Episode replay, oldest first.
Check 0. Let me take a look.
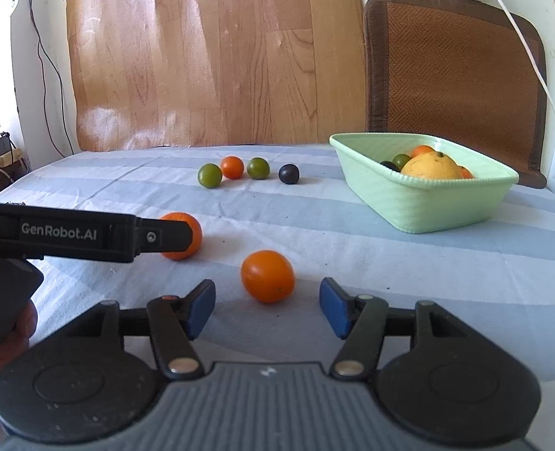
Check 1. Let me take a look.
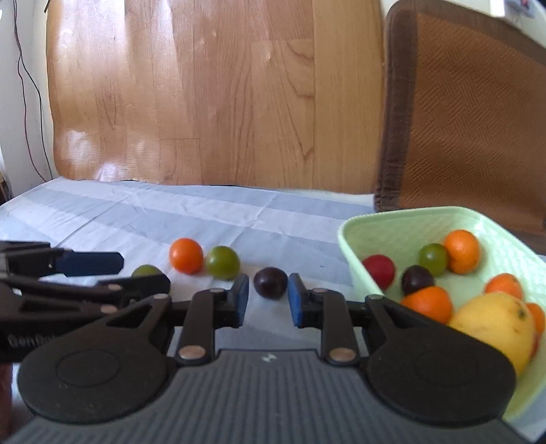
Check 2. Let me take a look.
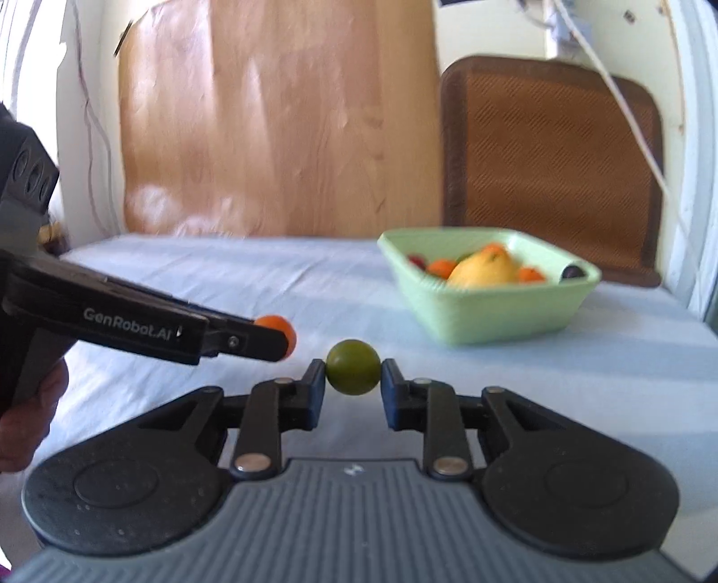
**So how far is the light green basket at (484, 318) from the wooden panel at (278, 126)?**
Around 0.489 meters.

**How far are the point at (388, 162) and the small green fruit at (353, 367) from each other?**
About 0.438 meters, straight-line.

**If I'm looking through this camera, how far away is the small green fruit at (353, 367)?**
It's 0.133 meters away.

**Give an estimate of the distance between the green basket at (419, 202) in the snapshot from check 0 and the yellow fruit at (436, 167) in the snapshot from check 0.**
Just about 0.041 meters.

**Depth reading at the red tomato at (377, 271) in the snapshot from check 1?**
The depth is 0.166 meters.

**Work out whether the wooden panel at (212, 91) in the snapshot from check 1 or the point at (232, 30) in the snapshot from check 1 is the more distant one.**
The wooden panel at (212, 91) in the snapshot from check 1.

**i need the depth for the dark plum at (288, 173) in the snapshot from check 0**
Roughly 0.315 meters.

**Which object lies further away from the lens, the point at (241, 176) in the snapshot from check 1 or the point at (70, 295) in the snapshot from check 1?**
The point at (241, 176) in the snapshot from check 1, it's more distant.

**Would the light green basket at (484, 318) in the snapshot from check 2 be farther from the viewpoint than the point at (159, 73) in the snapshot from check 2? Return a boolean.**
False

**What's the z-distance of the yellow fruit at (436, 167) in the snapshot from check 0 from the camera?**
Depth: 0.204 meters.

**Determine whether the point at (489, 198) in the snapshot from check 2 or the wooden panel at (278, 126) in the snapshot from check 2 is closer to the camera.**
Should be the point at (489, 198) in the snapshot from check 2.

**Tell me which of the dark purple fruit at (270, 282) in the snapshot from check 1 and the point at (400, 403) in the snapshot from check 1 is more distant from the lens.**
I'd go with the dark purple fruit at (270, 282) in the snapshot from check 1.

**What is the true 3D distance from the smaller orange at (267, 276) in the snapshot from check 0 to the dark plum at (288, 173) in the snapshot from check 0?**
Approximately 0.185 meters.

